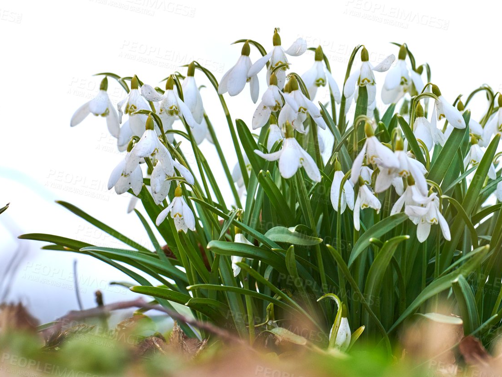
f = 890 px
What's the span of the snowdrop flower at (292, 157) along its longest direction? Report lengths in mm.
Answer: roughly 28 mm
